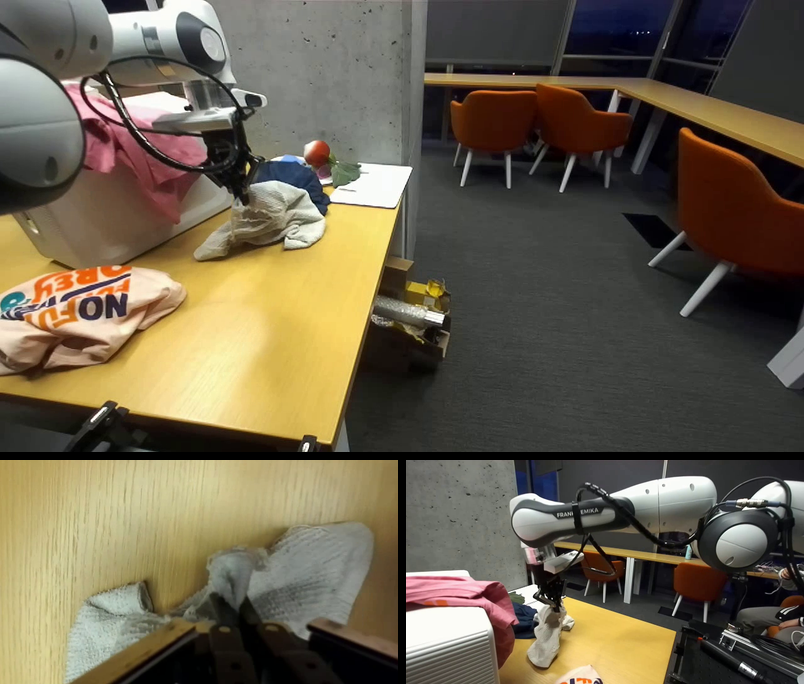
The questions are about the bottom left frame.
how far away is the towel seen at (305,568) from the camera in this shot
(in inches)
10.6 in
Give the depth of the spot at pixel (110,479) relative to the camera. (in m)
0.293 m
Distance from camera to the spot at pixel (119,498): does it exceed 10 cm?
Yep
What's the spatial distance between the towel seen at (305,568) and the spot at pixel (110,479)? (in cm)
18.3 cm
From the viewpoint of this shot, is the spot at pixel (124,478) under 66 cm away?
Yep
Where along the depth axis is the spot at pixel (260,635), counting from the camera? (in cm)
12.7 cm
